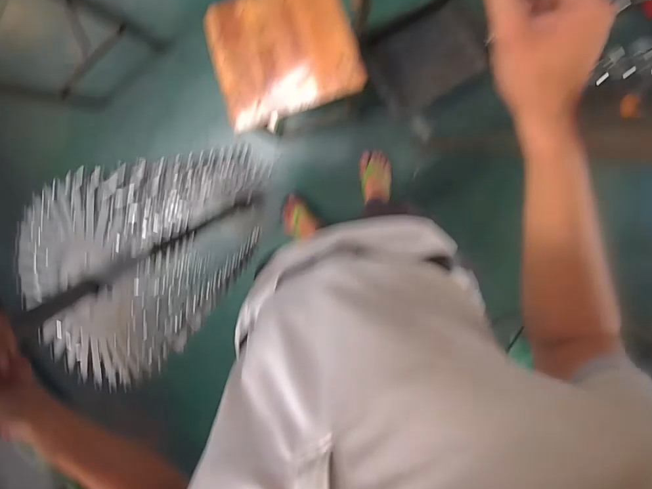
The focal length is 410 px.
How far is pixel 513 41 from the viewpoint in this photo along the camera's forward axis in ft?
0.637

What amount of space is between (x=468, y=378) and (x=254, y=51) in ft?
2.676

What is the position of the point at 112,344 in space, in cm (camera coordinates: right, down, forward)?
(-22.2, 10.8, 36.9)

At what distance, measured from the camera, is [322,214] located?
147.9 cm

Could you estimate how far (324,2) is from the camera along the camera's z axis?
770 millimetres

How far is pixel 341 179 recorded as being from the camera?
142.2 centimetres

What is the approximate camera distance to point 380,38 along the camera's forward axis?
36.65 inches

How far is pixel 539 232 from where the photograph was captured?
29.1 cm

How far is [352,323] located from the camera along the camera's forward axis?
30.1 cm

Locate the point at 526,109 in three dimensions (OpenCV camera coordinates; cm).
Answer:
(12.6, -8.3, 22.2)

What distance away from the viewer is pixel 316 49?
80.0 cm

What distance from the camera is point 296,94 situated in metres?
0.825

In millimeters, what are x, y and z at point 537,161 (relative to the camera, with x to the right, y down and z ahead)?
(151, -57, 256)
